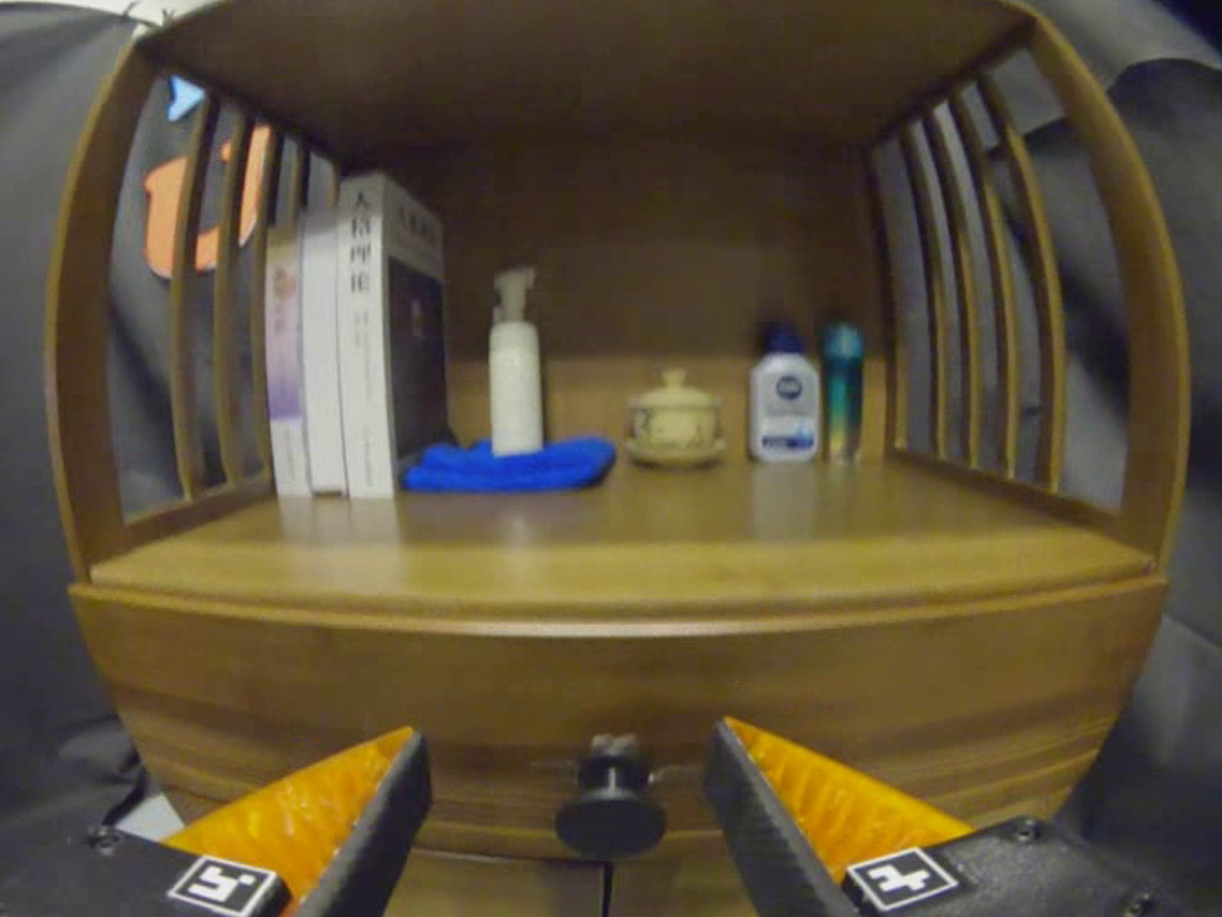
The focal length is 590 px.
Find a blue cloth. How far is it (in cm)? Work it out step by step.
Location: (572, 462)
Endpoints: (407, 470), (612, 462)
Apparent span = sqrt((612 - 407)^2 + (470 - 462)^2) = 205 px
Real span: about 14.6 cm
Distance = focal length * real span / apparent span = 590 * 14.6 / 205 = 42.0 cm
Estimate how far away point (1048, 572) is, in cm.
18.1
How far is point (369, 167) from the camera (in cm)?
47.0
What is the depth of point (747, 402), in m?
0.494
